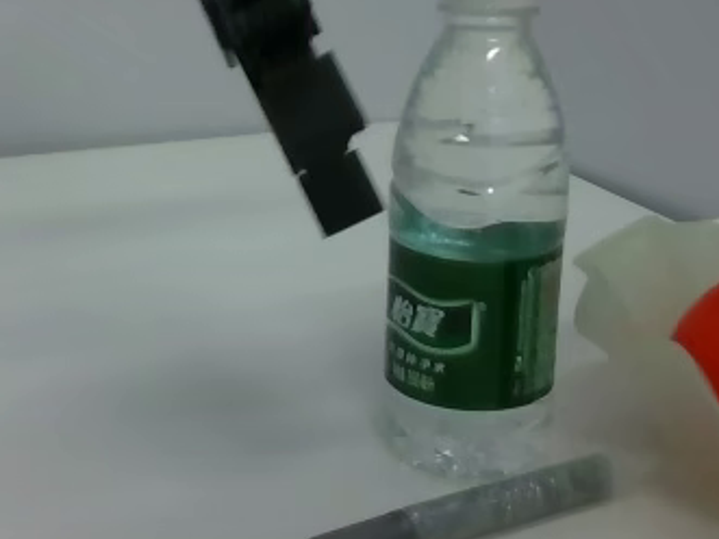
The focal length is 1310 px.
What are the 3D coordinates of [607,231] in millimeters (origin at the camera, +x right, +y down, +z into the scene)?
(132, -21, 711)

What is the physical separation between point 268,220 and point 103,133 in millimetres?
196

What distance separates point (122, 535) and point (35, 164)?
0.441 metres

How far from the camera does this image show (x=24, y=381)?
20.35 inches

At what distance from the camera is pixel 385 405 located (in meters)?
0.469

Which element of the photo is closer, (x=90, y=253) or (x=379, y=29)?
(x=90, y=253)

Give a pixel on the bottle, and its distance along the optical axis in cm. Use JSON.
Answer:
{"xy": [474, 242], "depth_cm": 42.0}

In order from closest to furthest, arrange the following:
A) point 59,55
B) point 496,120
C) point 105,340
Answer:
point 496,120
point 105,340
point 59,55

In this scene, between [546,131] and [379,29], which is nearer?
[546,131]

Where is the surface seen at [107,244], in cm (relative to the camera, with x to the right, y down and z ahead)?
(-13.0, -1.3, 67.4)

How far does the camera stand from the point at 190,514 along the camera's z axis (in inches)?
16.83

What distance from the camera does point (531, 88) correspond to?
1.372 feet

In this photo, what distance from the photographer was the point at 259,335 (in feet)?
1.856

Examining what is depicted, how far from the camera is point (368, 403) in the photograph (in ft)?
1.664

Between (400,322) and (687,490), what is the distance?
0.364 ft

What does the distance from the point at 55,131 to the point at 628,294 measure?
46.7 centimetres

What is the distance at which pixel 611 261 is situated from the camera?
0.506 m

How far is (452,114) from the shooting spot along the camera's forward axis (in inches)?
16.39
